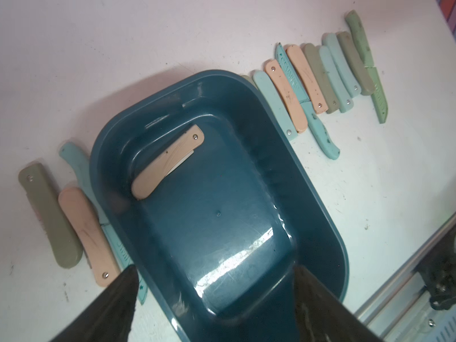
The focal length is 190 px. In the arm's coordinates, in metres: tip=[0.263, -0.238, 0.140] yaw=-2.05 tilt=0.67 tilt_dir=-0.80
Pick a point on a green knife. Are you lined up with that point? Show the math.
Green knife: pixel (352, 18)
Spot straight below the gripper: (186, 235)
Gap right in the picture ≈ 0.251 m
Gap up in the picture ≈ 0.295 m
Picture right, in the arm's axes = (cos(yaw), sin(yaw)) = (cos(-2.05), sin(-2.05)) = (-0.461, -0.887)
Picture up, in the arm's axes = (-sin(yaw), cos(yaw)) = (0.887, -0.461)
Move = gap right × picture right + gap up × picture up = 0.251 × (-0.461, -0.887) + 0.295 × (0.887, -0.461) = (0.146, -0.359) m
Target = tip + move = (0.263, -0.238) + (0.146, -0.359) = (0.409, -0.597) m
Distance to move = √(0.146² + (-0.359)²) = 0.388 m
Lined up (within 0.02 m)? 0.388 ≥ 0.02, so no
